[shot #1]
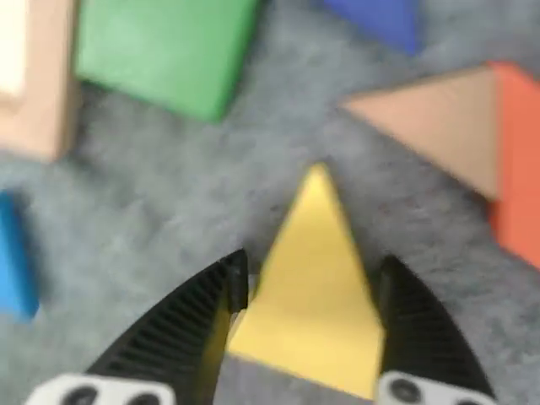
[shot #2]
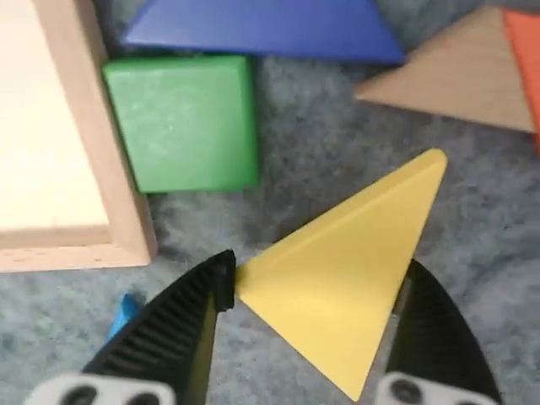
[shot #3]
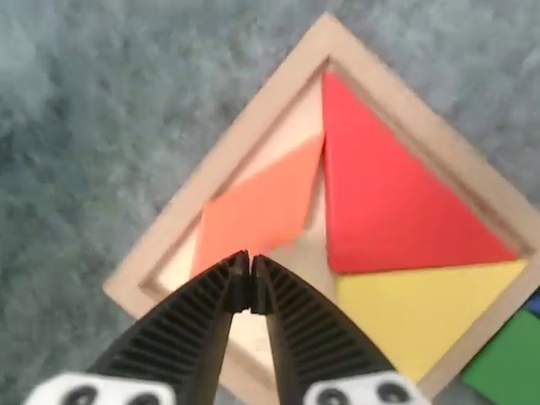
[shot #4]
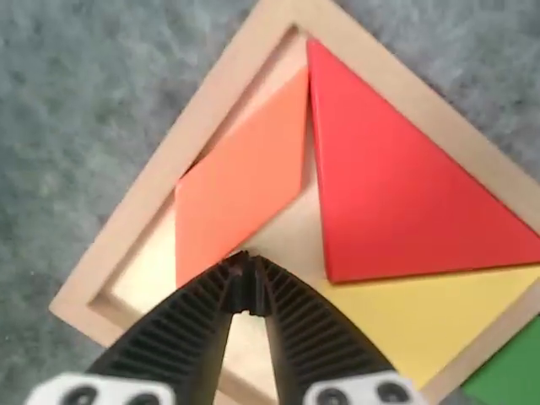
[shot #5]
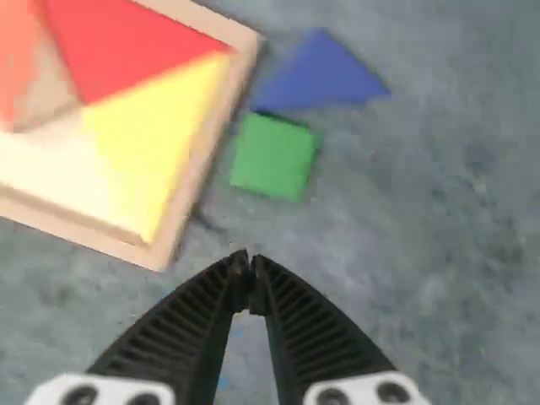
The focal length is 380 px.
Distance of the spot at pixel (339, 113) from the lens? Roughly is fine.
18 cm

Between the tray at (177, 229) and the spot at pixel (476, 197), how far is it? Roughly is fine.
15 cm

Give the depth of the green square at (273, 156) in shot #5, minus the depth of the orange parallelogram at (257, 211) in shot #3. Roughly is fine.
4 cm

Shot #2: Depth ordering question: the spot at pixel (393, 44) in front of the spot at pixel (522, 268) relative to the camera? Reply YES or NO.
YES

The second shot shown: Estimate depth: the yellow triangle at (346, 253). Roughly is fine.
11 cm

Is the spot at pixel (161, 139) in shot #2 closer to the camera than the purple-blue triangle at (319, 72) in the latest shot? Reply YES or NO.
YES

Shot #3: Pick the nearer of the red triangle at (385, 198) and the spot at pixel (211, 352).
the spot at pixel (211, 352)

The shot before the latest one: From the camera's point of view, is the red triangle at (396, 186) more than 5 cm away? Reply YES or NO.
YES

